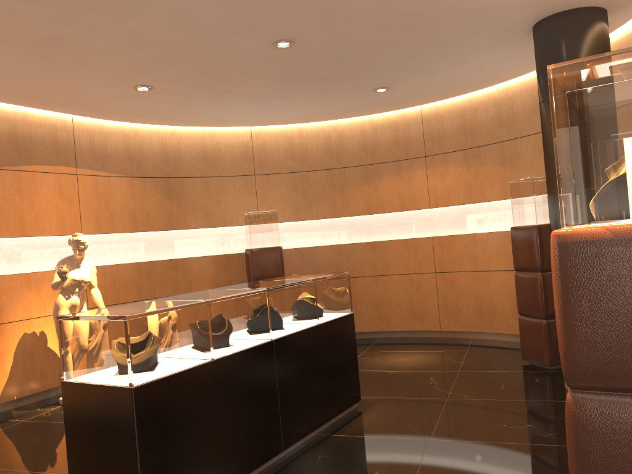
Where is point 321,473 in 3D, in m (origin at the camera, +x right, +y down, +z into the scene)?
(0.03, 1.56, 3.61)

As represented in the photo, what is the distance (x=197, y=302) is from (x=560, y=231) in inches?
87.7

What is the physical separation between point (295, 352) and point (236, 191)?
4.44 meters

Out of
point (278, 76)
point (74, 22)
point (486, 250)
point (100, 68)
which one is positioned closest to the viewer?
point (74, 22)

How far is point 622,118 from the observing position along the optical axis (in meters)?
1.58

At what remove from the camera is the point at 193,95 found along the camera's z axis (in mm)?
6292

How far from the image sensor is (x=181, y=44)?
4697 millimetres

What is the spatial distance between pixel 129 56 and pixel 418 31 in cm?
258

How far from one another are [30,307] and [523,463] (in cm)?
527

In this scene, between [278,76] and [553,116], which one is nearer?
[553,116]

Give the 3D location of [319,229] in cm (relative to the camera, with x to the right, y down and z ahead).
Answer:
(5, -12, 832)

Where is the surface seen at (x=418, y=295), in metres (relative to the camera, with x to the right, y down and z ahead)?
(1.48, 0.86, 7.94)

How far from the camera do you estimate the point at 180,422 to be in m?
3.09

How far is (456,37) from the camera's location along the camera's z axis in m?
5.12

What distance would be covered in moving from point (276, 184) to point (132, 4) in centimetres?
456

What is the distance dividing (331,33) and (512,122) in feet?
10.5

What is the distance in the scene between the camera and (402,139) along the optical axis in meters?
7.98

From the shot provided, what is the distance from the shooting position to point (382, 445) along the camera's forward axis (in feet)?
13.1

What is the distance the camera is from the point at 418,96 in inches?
284

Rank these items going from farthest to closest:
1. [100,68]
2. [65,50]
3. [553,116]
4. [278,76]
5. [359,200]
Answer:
[359,200]
[278,76]
[100,68]
[65,50]
[553,116]

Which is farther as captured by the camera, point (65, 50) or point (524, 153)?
point (524, 153)

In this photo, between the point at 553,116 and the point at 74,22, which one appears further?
the point at 74,22

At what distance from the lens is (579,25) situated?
15.2 ft
